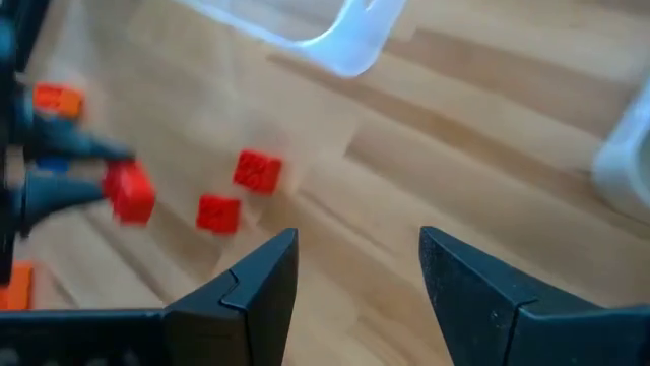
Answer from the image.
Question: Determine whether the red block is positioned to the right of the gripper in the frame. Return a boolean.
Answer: False

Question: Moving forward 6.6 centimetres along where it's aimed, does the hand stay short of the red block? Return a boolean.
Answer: True

